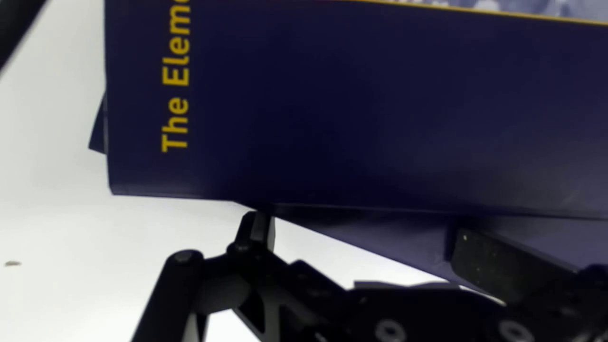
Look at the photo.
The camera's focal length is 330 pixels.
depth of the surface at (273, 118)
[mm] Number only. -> 127
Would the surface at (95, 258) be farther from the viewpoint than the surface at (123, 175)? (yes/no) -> yes
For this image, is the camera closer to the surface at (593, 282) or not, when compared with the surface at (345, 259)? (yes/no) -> yes
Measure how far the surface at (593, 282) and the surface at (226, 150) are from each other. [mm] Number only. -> 127
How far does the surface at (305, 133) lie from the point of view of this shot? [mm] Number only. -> 129
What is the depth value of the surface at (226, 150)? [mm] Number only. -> 129
